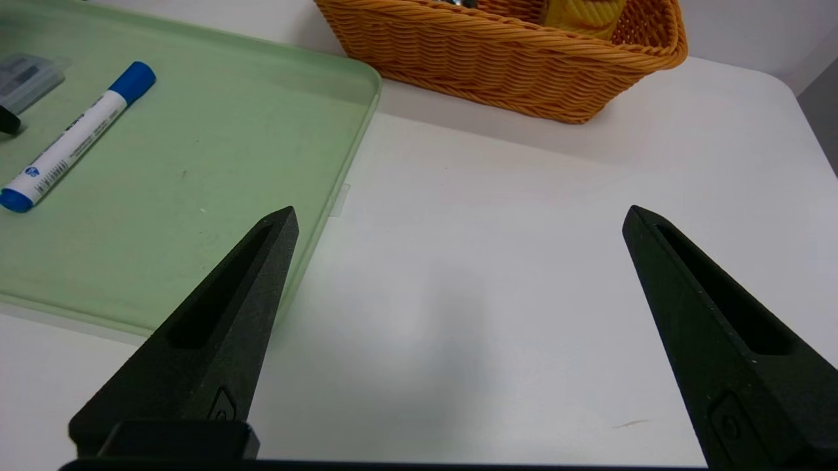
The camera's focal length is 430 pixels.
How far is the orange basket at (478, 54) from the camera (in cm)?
32.7
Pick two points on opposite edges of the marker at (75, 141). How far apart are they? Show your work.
Physical size ≈ 14.3 cm
Edges: (6, 208), (151, 69)
Apparent size = √((151 − 6)² + (208 − 69)²) = 201 px
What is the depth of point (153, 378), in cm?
6.4
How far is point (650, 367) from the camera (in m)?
0.248
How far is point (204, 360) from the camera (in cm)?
6.8
